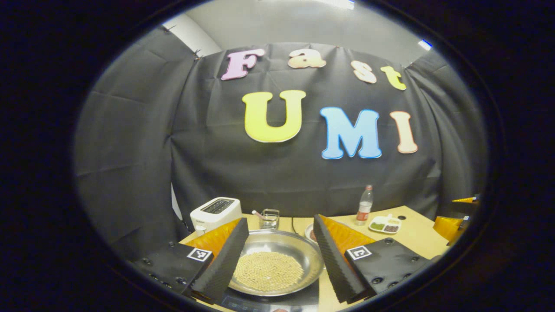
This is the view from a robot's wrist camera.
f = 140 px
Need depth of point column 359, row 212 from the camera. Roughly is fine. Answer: 54 centimeters.
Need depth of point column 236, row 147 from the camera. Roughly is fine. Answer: 73 centimeters.
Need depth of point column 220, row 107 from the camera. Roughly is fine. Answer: 75 centimeters.
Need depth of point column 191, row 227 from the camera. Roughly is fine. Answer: 74 centimeters.
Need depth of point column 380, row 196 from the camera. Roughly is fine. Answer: 64 centimeters.
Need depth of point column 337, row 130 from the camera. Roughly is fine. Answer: 69 centimeters.
